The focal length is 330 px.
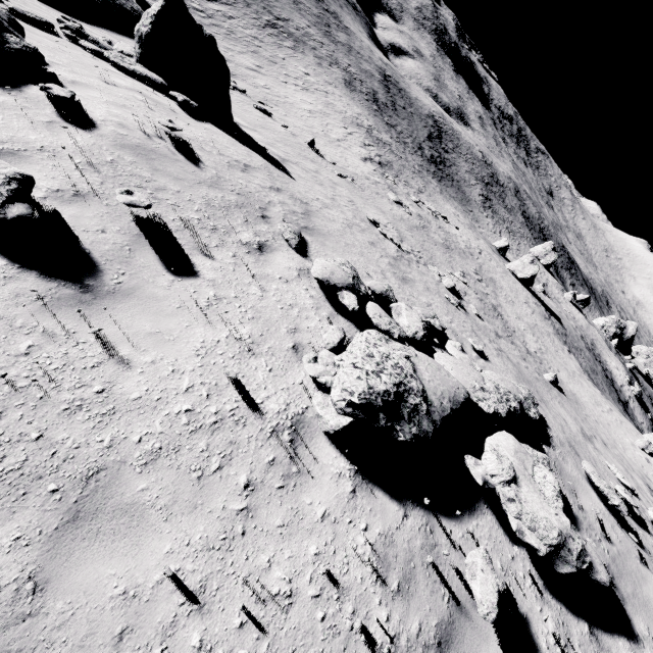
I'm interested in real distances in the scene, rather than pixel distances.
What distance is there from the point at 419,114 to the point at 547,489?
82.2 m

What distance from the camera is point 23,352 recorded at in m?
3.46

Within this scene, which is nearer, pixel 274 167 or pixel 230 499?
pixel 230 499

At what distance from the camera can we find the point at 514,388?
7492 mm

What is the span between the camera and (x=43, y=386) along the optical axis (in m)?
3.31

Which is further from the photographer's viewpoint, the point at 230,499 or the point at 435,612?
the point at 435,612

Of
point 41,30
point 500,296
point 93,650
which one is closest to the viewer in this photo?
point 93,650

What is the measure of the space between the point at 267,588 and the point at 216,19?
45.7 m

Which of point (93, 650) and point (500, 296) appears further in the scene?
point (500, 296)

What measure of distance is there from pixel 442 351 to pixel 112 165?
7995 mm

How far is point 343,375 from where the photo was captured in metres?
4.39

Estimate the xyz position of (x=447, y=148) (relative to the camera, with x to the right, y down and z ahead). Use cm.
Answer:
(2722, -4008, 7350)

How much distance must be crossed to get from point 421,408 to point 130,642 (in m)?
3.92

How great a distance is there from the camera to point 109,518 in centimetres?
303

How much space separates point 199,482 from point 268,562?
43.0 inches

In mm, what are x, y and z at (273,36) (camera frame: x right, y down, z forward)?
(-6327, -34951, 39312)

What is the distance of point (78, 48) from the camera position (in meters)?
10.5

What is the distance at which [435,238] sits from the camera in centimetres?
2339

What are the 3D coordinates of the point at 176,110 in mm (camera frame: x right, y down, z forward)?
(-4573, -6558, 9922)

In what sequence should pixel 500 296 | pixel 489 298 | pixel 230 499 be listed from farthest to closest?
pixel 500 296 → pixel 489 298 → pixel 230 499

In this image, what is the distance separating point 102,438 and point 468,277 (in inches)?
854

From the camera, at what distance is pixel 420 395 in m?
4.87

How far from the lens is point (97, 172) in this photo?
18.3 ft
